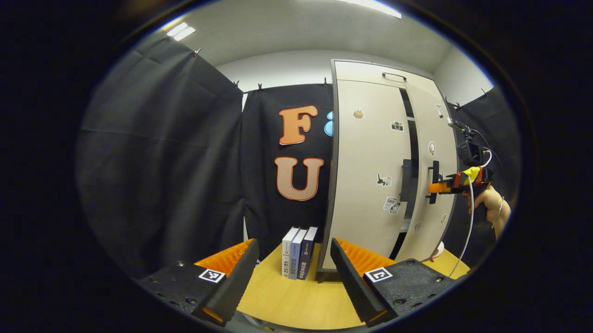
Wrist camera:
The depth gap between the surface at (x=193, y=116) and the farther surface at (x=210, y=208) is 0.14 m.
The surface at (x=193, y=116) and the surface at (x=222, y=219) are 0.71 m apart.
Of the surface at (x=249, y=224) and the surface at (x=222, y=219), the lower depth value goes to the surface at (x=222, y=219).
